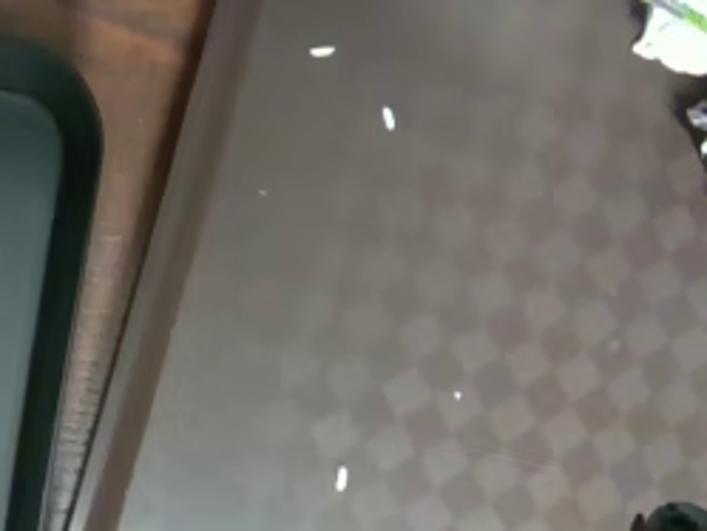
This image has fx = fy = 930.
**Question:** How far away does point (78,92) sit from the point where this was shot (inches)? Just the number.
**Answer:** 9.9

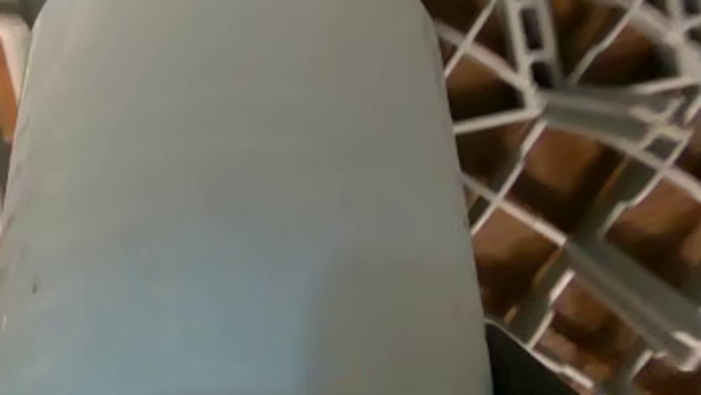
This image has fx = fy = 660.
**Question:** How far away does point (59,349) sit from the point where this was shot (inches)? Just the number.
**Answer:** 2.7

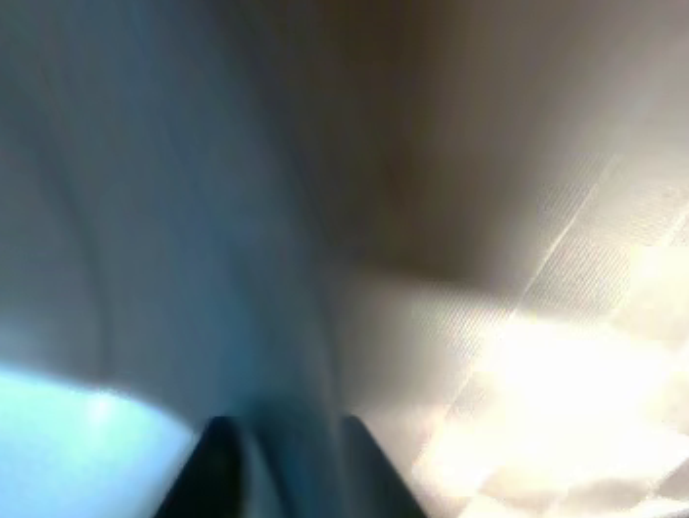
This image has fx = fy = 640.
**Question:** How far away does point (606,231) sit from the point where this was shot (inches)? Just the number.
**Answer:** 3.3

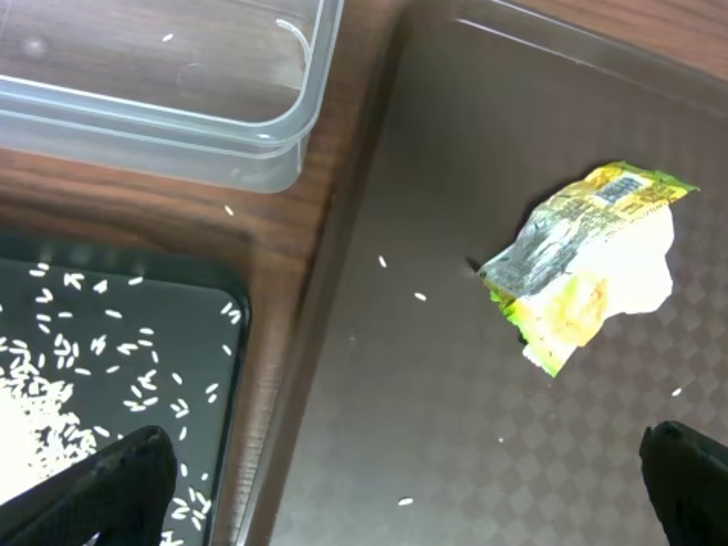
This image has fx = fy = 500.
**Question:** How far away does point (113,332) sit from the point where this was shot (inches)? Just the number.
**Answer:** 10.3

